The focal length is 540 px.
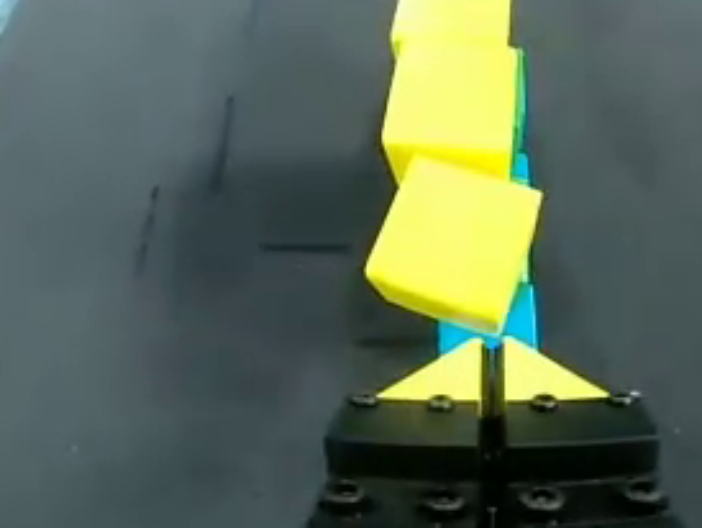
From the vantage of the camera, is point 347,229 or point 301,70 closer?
point 347,229

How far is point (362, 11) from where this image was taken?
24.5 centimetres

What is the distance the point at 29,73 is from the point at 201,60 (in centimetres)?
13.8

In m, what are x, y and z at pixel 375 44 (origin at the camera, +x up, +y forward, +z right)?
(0.102, 0.238, 0.009)

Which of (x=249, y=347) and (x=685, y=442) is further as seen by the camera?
(x=249, y=347)

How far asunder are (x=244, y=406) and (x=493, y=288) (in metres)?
0.132

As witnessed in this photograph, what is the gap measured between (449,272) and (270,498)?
134mm

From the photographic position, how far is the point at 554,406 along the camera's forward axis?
0.086 meters

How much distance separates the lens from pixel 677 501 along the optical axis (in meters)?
0.161

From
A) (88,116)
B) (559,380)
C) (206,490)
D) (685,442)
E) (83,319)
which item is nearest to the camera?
(559,380)

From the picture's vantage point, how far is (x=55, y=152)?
0.264 metres

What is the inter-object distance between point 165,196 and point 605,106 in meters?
0.202

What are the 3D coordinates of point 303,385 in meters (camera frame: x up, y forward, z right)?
(-0.047, 0.204, -0.019)

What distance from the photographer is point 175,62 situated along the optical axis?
0.262 meters

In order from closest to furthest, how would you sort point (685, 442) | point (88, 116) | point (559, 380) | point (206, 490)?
point (559, 380), point (685, 442), point (206, 490), point (88, 116)

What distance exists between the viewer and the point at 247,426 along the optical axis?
0.671ft

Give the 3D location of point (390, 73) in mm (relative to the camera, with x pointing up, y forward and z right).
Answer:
(85, 232, 16)

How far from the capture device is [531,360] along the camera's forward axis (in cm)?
10.4

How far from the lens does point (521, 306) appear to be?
0.163 m

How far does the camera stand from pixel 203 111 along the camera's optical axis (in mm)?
248

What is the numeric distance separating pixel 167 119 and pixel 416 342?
0.159m

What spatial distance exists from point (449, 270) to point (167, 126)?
7.45 inches

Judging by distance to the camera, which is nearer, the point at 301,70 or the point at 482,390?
the point at 482,390
